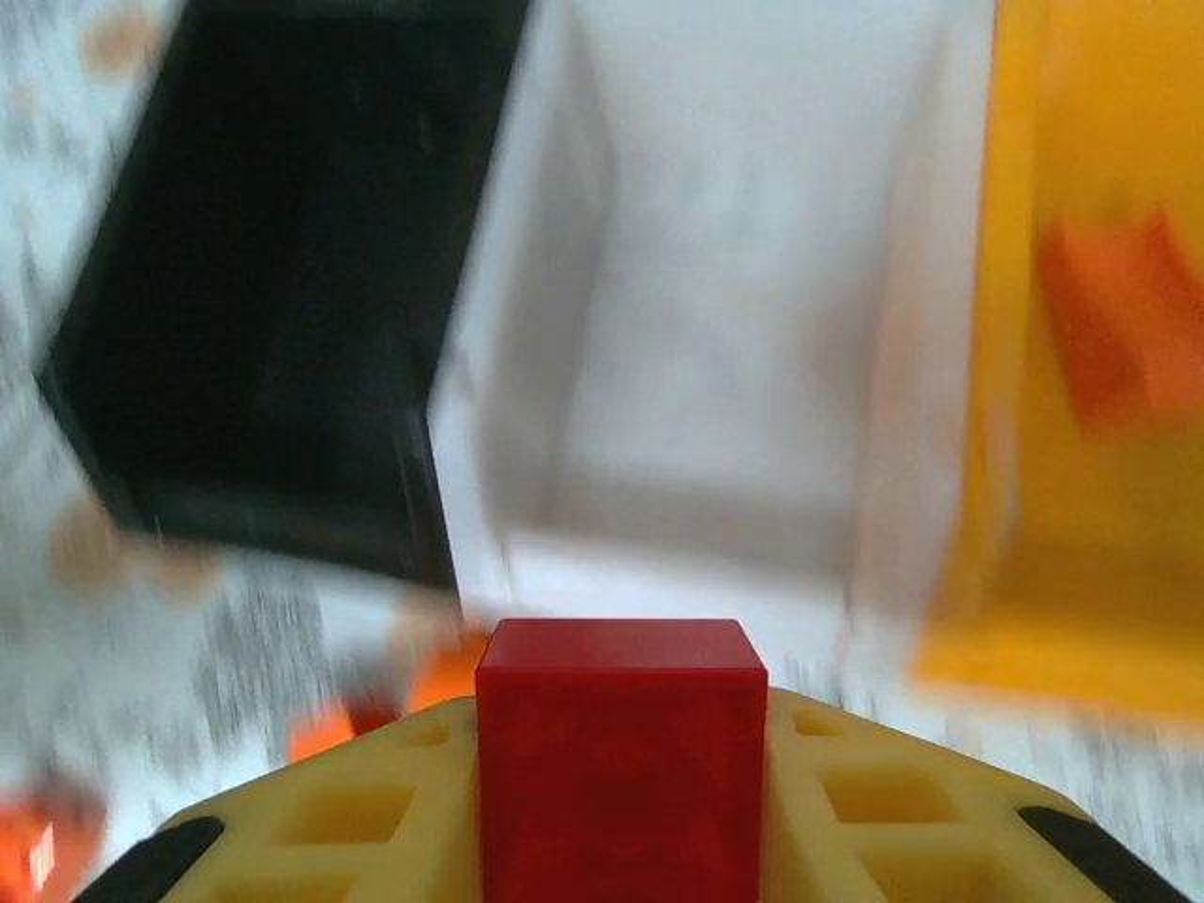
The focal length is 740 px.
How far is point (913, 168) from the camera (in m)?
0.208
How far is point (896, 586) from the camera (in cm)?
16.9
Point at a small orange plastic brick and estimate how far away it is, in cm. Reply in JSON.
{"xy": [1122, 286], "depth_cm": 21.3}
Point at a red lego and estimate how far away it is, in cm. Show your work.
Location: (621, 728)
Opposite edges: (480, 760), (762, 760)
Apparent size = 762 - 480 = 282 px
Real size ~ 2.8 cm
Distance from the camera = focal length * real size / apparent size = 740 * 2.8 / 282 = 7.3 cm
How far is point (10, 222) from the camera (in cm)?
32.6
